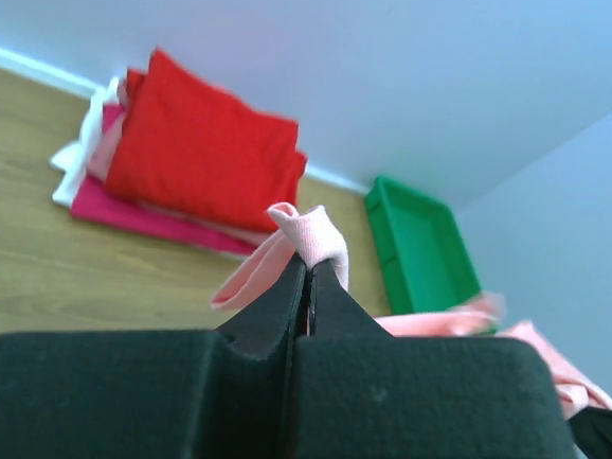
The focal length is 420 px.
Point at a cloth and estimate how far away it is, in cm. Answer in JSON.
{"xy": [207, 157], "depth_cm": 49.9}
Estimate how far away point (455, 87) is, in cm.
71.4
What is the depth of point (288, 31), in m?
0.577
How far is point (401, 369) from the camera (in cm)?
3.2
